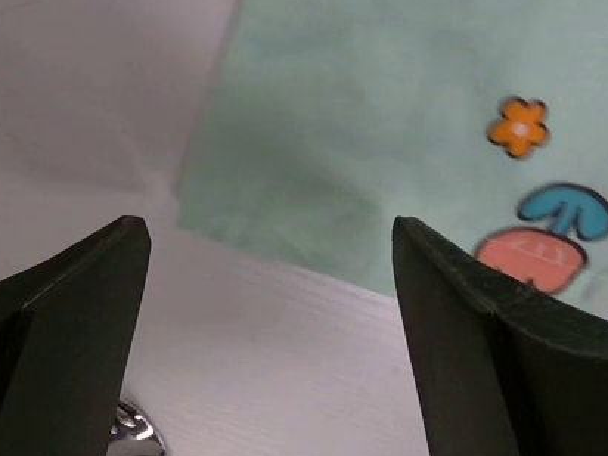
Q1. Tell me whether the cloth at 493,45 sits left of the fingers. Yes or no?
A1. No

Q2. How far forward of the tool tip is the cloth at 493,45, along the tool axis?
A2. Approx. 1.3 inches.

